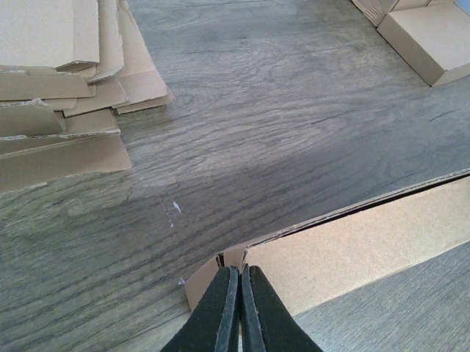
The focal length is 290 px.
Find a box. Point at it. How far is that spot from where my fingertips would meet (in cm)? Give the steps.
Where the fingertips would meet: pixel (239, 283), depth: about 9.5 cm
Box: pixel (320, 258), depth: about 12.0 cm
Ahead = object depth - fingertip depth = 12.0 - 9.5 = 2.5 cm
Right of the fingertips: about 3.4 cm
Down from the fingertips: about -0.1 cm
Distance = sqrt(ahead^2 + right^2 + down^2) = sqrt(2.5^2 + 3.4^2 + (-0.1)^2) = 4.2 cm
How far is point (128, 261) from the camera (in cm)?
22.3
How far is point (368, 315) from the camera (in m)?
0.249
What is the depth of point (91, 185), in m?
0.244
